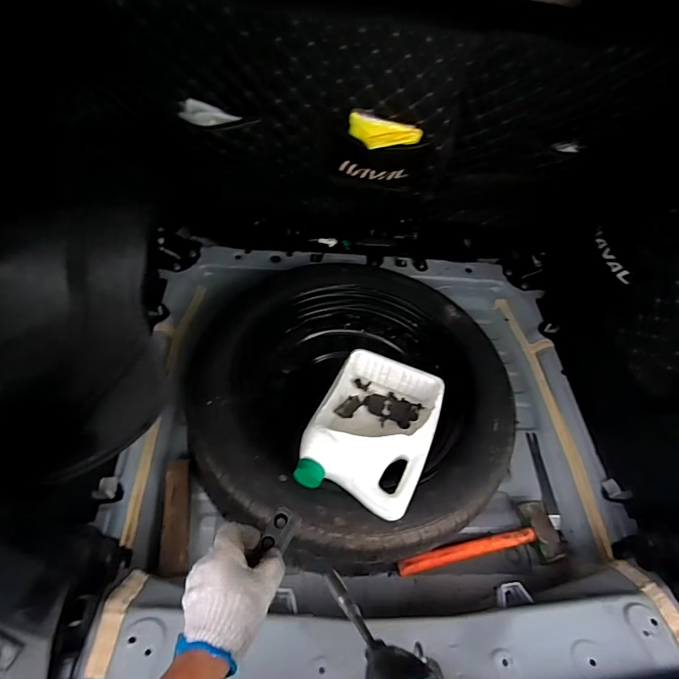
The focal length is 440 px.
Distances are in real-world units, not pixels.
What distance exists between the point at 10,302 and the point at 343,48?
1.940 feet

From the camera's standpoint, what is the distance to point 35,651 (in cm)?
50.4

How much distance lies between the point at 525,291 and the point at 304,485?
2.806 ft

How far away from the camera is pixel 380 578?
803 mm

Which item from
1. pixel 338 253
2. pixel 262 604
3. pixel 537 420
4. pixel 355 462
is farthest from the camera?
pixel 338 253

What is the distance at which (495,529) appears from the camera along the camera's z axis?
0.894m

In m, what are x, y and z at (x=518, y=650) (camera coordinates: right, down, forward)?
(0.242, 0.420, 0.596)

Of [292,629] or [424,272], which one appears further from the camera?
[424,272]

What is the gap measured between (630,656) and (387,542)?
35.3cm

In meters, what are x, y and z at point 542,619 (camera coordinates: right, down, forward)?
(0.290, 0.400, 0.630)

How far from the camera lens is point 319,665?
22.06 inches

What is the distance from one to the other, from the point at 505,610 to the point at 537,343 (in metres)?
0.690

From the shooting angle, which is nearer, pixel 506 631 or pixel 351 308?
pixel 506 631

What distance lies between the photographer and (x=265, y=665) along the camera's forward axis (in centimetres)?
55.1

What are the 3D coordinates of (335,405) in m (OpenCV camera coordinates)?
(-0.009, 0.134, 0.897)

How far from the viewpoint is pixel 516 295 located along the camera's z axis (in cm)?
123.7

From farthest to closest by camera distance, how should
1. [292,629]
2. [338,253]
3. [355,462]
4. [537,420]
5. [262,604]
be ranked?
[338,253] > [537,420] > [355,462] > [292,629] > [262,604]

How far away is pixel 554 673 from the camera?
1.909ft

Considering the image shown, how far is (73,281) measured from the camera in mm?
456

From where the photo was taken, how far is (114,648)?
21.62 inches

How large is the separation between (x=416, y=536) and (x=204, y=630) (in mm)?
404

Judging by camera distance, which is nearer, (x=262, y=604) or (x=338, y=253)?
(x=262, y=604)

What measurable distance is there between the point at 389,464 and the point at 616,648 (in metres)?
0.394
